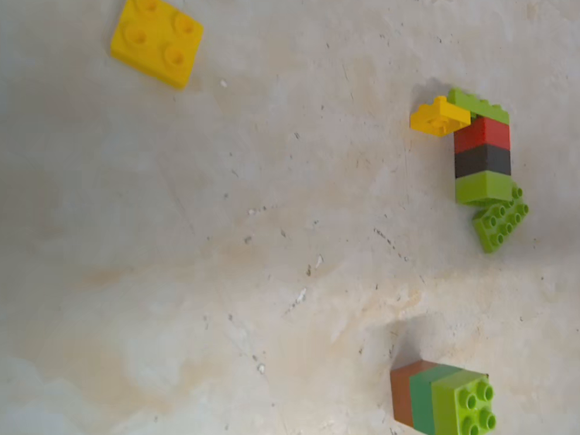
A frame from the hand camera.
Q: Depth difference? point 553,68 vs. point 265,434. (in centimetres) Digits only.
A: 17.0
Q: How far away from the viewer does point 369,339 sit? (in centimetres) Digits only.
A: 24.6
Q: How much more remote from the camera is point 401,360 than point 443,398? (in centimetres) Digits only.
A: 4.6
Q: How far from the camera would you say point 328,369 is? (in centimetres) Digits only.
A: 23.1
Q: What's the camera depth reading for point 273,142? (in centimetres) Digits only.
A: 23.1
